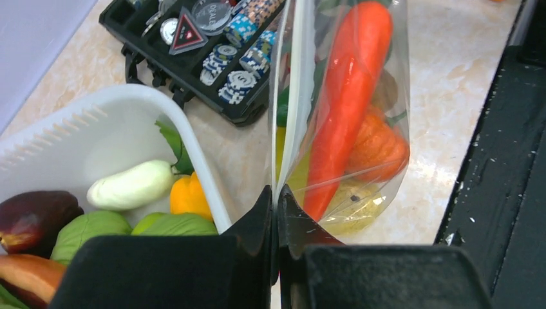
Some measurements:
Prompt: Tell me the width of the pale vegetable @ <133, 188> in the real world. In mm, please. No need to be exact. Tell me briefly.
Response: It's about 51 millimeters across.

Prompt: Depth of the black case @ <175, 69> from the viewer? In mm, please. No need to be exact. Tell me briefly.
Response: I'd say 398 millimeters.

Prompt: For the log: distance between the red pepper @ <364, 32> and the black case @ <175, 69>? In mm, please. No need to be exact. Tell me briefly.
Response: It's about 291 millimeters.

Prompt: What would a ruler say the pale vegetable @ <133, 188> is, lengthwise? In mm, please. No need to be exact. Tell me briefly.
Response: About 113 millimeters.

